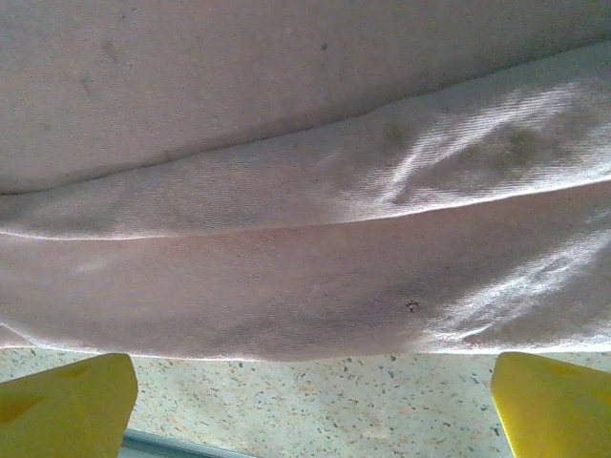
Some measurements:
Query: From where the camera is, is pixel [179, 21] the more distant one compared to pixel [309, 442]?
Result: nope
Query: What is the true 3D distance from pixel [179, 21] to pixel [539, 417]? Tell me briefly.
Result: Estimated: 15.4 centimeters.
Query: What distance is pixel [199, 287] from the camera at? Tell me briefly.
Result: The camera is 18.3 centimeters from pixel [199, 287].
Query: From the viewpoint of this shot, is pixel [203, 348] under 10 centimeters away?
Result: nope
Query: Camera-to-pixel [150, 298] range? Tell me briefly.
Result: 19.8 centimeters from the camera.
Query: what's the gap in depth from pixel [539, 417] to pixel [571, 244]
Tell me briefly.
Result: 5.0 centimeters behind.
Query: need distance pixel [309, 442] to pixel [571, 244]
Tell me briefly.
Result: 17.1 centimeters
